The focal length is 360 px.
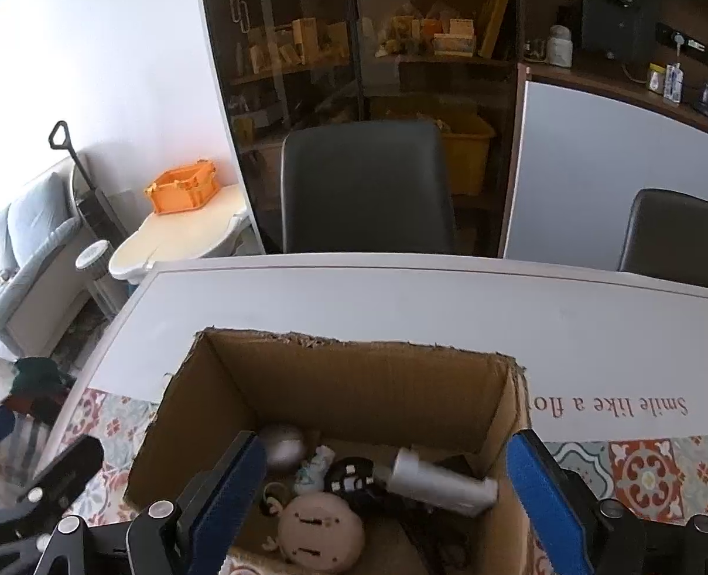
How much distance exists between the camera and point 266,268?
1.887ft

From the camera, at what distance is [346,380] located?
0.835ft

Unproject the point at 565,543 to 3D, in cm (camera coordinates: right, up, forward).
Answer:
(4.8, -5.7, 5.7)

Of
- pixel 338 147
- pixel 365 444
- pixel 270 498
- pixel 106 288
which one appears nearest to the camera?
pixel 270 498

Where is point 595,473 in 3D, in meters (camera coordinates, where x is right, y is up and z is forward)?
(0.236, -0.176, 0.260)

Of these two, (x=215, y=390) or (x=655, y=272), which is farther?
(x=655, y=272)

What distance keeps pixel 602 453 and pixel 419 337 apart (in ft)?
0.824

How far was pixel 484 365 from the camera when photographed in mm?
213

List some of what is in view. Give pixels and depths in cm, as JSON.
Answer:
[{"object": "white battery holder", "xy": [443, 481], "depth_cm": 22.5}, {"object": "white table", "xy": [440, 300], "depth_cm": 46.8}, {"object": "open cardboard box", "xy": [346, 382], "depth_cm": 25.6}]

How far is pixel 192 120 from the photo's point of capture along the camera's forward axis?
4.432ft

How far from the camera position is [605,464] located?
0.866 ft

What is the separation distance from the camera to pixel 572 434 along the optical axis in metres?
0.297

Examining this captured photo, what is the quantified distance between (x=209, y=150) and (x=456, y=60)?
1093mm

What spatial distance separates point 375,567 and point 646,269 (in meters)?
0.592

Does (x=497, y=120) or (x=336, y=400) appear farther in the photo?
(x=497, y=120)

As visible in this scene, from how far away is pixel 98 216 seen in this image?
1.467m

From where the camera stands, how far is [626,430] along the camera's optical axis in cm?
28.4

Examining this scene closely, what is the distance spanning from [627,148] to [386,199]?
0.652 m
